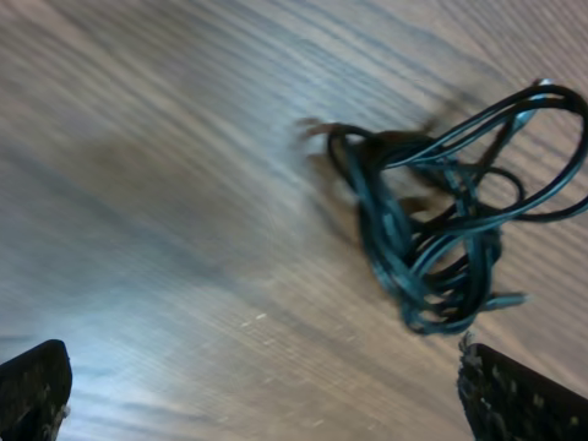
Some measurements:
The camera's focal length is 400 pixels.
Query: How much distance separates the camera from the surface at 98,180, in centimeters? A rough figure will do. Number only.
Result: 21
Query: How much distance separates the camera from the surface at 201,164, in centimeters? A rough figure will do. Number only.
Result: 22
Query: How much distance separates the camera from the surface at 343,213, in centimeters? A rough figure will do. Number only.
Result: 24
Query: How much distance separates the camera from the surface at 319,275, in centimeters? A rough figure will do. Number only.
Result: 25
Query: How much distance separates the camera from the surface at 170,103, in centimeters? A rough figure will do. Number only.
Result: 21
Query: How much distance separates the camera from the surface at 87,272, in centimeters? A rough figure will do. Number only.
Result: 22
